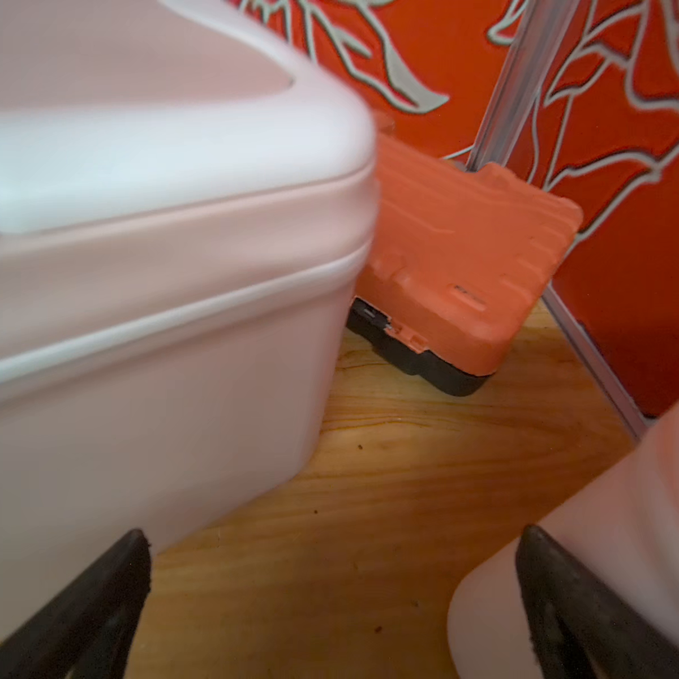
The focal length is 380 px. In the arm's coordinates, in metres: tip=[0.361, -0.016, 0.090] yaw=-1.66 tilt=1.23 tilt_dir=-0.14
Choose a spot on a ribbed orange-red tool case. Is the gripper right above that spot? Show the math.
Ribbed orange-red tool case: pixel (455, 258)
Spot straight below the gripper: (308, 614)
Error right in the picture ≈ 0.074 m
Error up in the picture ≈ 0.159 m
Picture right, in the arm's axes = (cos(yaw), sin(yaw)) = (cos(-1.66), sin(-1.66)) = (-0.089, -0.996)
Picture up, in the arm's axes = (-sin(yaw), cos(yaw)) = (0.996, -0.089)
Move = error right × picture right + error up × picture up = 0.074 × (-0.089, -0.996) + 0.159 × (0.996, -0.089) = (0.152, -0.088) m
New position = tip + move = (0.361, -0.016) + (0.152, -0.088) = (0.513, -0.104) m
Length of the move = √(0.152² + (-0.088)²) = 0.176 m
Lined up (within 0.02 m)? 0.176 ≥ 0.02, so no
